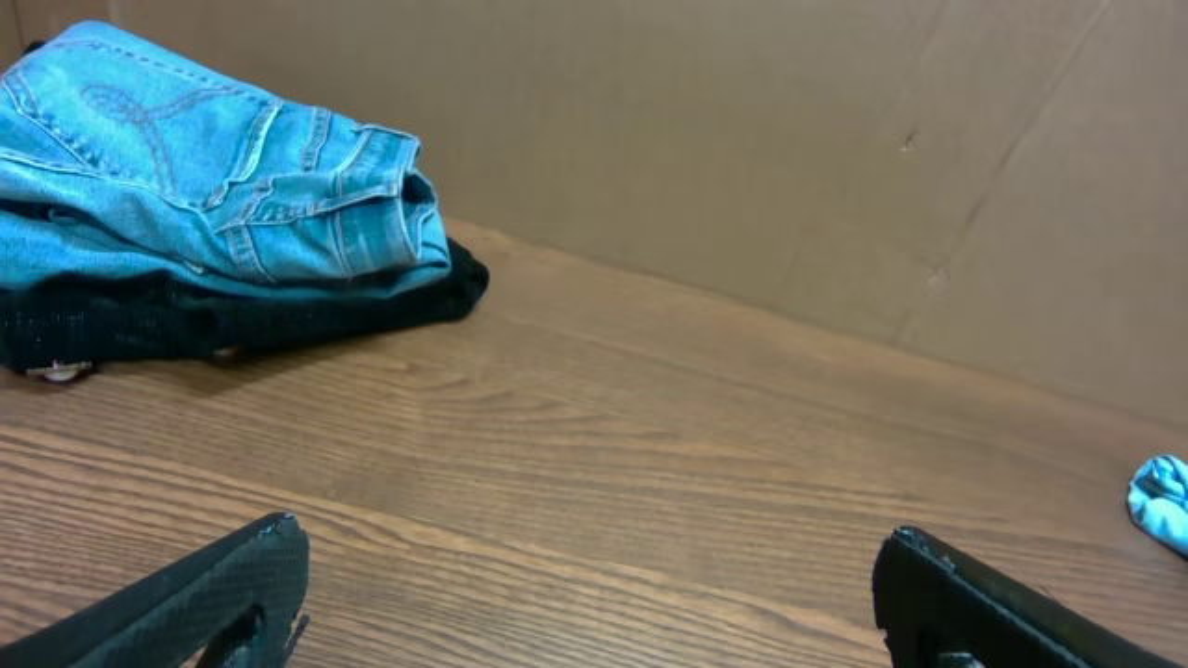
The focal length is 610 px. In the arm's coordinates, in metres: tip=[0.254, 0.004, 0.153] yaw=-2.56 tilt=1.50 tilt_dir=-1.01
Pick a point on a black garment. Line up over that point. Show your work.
Black garment: at (80, 318)
Spot straight below the gripper: below the image
Error right in the image ≈ -0.223 m
Error up in the image ≈ 0.189 m
Image right, in the arm's axes = (cos(yaw), sin(yaw)) = (cos(-2.56), sin(-2.56)) = (-0.836, -0.549)
Image up, in the arm's axes = (-sin(yaw), cos(yaw)) = (0.549, -0.836)
Move = error right * image right + error up * image up = -0.223 * (-0.836, -0.549) + 0.189 * (0.549, -0.836) = (0.290, -0.036) m
Goal = tip + move = (0.254, 0.004) + (0.290, -0.036) = (0.544, -0.032) m
Length of the move = sqrt(0.290^2 + (-0.036)^2) = 0.292 m
Lined up before moving (within 0.02 m)? 0.292 >= 0.02, so no
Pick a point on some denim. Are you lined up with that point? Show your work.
Denim: at (208, 182)
Spot straight below the gripper: below the image
Error right in the image ≈ -0.227 m
Error up in the image ≈ 0.311 m
Image right, in the arm's axes = (cos(yaw), sin(yaw)) = (cos(-2.56), sin(-2.56)) = (-0.836, -0.549)
Image up, in the arm's axes = (-sin(yaw), cos(yaw)) = (0.549, -0.836)
Move = error right * image right + error up * image up = -0.227 * (-0.836, -0.549) + 0.311 * (0.549, -0.836) = (0.361, -0.135) m
Goal = tip + move = (0.254, 0.004) + (0.361, -0.135) = (0.615, -0.131) m
Length of the move = sqrt(0.361^2 + (-0.135)^2) = 0.385 m
Lined up (within 0.02 m)? 0.385 >= 0.02, so no
